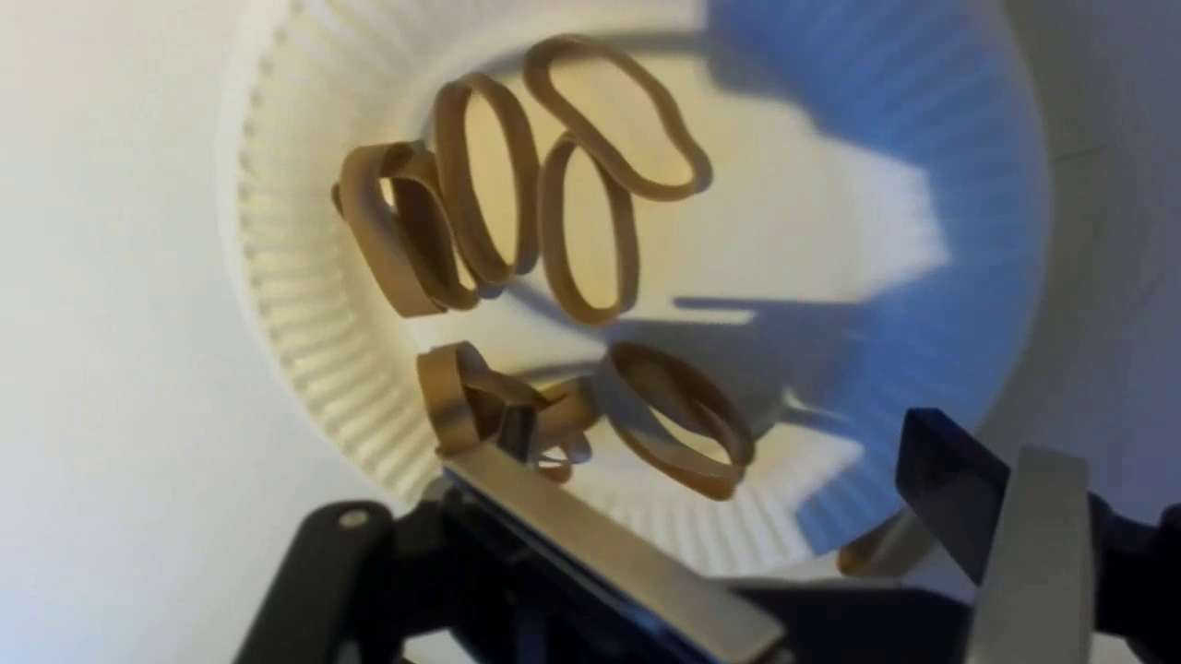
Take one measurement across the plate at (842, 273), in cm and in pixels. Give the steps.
True span ≈ 23.5 cm
Edge pixels: (238, 287), (1040, 287)
Span in the image = 1040 - 238 = 802 px
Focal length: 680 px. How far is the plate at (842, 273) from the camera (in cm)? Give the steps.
Distance from the camera = focal length * true span / span in the image = 680 * 23.5 / 802 = 19.9 cm
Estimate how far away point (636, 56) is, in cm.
17.4
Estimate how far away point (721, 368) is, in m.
0.212
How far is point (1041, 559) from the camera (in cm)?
9.2
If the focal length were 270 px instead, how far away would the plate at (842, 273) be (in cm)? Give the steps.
Distance from the camera = focal length * true span / span in the image = 270 * 23.5 / 802 = 7.9 cm
